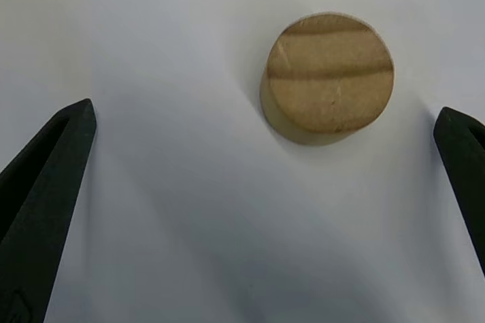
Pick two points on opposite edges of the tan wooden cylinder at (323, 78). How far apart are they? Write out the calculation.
Physical size: about 3.2 cm
Opposite edges: (292, 23), (354, 133)
Apparent size = sqrt((354 - 292)^2 + (133 - 23)^2) = 126 px
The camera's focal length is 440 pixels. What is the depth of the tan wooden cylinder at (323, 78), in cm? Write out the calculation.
Depth = focal length * physical size / apparent size = 440 * 3.2 / 126 = 11.2 cm
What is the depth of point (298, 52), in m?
0.11
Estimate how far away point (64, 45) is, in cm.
14.0
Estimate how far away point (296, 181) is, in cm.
13.9
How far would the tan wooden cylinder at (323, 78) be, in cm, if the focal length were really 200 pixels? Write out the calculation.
Depth = focal length * physical size / apparent size = 200 * 3.2 / 126 = 5.1 cm
